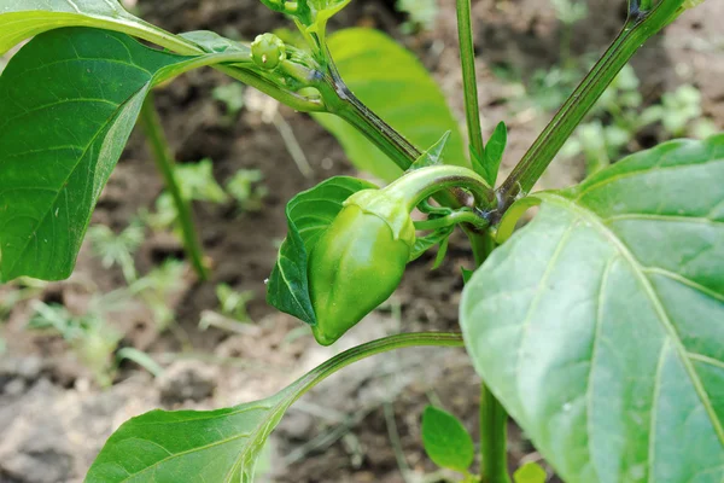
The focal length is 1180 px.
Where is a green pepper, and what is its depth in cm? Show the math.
Pixel: (358, 261)
Endpoints: (319, 342), (390, 197)
Span in the image = √((390 - 319)² + (342 - 197)²) = 161 px
Real span ≈ 4.0 cm
Depth = focal length · real span / span in the image = 1180 · 4.0 / 161 = 29.3 cm
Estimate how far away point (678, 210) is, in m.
0.273
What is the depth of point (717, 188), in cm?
27.3
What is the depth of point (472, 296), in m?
0.270
